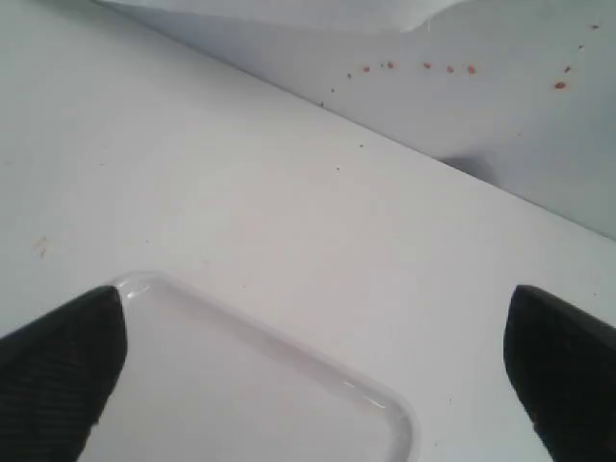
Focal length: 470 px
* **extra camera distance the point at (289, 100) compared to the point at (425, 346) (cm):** 20
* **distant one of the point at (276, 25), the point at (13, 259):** point at (276, 25)
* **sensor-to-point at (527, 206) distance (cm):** 53
